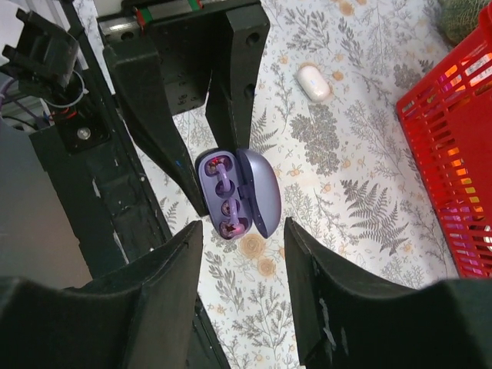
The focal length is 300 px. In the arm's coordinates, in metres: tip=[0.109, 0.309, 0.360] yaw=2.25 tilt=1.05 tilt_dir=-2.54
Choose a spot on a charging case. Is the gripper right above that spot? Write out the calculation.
Charging case: pixel (251, 197)
Where the gripper would land: (234, 230)
Error right in the picture ≈ 0.010 m
Error up in the picture ≈ 0.020 m
Picture right, in the arm's axes = (cos(yaw), sin(yaw)) = (cos(2.25), sin(2.25)) = (-0.628, 0.778)
Picture up, in the arm's axes = (-sin(yaw), cos(yaw)) = (-0.778, -0.628)
Move = error right × picture right + error up × picture up = 0.010 × (-0.628, 0.778) + 0.020 × (-0.778, -0.628) = (-0.022, -0.005) m
Goal = tip + move = (0.109, 0.309) + (-0.022, -0.005) = (0.087, 0.304) m
Distance to move = √((-0.022)² + (-0.005)²) = 0.023 m
Lined up (within 0.02 m)? 0.023 ≥ 0.02, so no
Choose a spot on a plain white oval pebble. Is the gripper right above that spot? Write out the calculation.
Plain white oval pebble: pixel (311, 81)
Where the gripper would land: (234, 230)
Error right in the picture ≈ 0.156 m
Error up in the picture ≈ 0.268 m
Picture right, in the arm's axes = (cos(yaw), sin(yaw)) = (cos(2.25), sin(2.25)) = (-0.628, 0.778)
Picture up, in the arm's axes = (-sin(yaw), cos(yaw)) = (-0.778, -0.628)
Move = error right × picture right + error up × picture up = 0.156 × (-0.628, 0.778) + 0.268 × (-0.778, -0.628) = (-0.306, -0.047) m
Goal = tip + move = (0.109, 0.309) + (-0.306, -0.047) = (-0.197, 0.262) m
Distance to move = √((-0.306)² + (-0.047)²) = 0.310 m
Lined up (within 0.02 m)? 0.310 ≥ 0.02, so no
